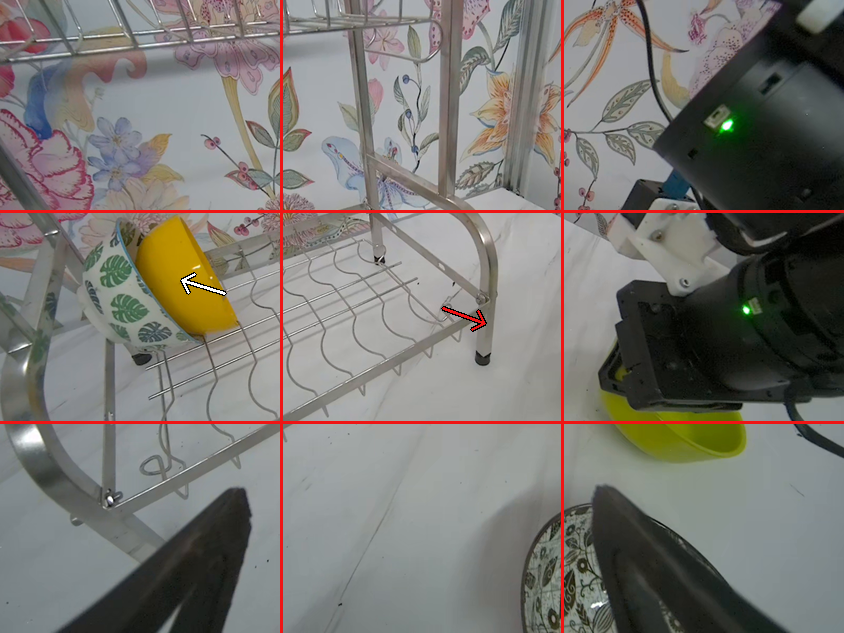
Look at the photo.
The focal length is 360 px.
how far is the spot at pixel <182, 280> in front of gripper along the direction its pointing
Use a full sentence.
The approach-axis offset between the TCP and the spot at pixel <182, 280> is 21 centimetres.
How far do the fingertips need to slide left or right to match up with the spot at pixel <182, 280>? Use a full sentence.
I need to move sideways to line up with the spot at pixel <182, 280>, and the move is 19 centimetres to the left.
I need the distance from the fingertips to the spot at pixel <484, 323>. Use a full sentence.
The gap between the jaw tips and the spot at pixel <484, 323> is about 26 centimetres.
